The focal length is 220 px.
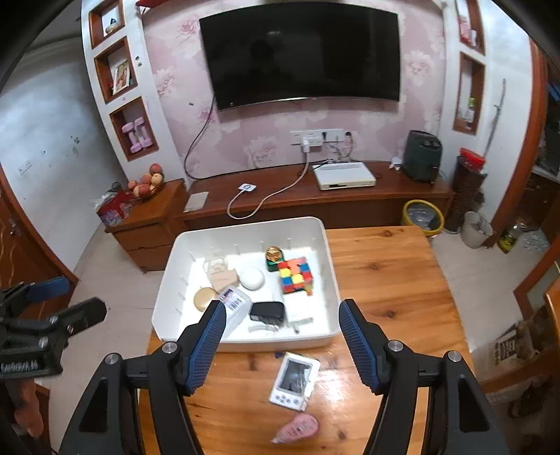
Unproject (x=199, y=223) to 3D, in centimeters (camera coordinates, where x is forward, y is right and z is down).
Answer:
(117.8, -48.2, -13.9)

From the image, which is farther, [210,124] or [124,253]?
[124,253]

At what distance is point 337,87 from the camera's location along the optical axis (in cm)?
90.0

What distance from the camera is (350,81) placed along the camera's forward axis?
865 millimetres

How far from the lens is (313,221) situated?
0.423 metres

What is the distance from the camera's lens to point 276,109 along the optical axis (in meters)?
1.050

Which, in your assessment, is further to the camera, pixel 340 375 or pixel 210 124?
pixel 210 124

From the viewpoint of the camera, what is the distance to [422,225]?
102.9 centimetres

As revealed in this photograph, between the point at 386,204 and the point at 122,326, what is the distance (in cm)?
180.3

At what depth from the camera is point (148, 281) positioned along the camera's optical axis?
1.283m

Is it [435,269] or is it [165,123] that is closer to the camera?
[435,269]

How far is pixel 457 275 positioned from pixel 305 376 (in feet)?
4.260

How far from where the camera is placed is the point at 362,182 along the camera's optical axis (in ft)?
3.529

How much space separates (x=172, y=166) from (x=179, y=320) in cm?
114.7

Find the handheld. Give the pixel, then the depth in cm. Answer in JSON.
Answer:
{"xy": [291, 378], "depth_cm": 28.4}

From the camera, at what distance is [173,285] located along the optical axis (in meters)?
0.385

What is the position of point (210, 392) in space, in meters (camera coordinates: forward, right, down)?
(0.291, -0.122, 0.245)

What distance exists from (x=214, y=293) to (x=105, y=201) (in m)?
1.026
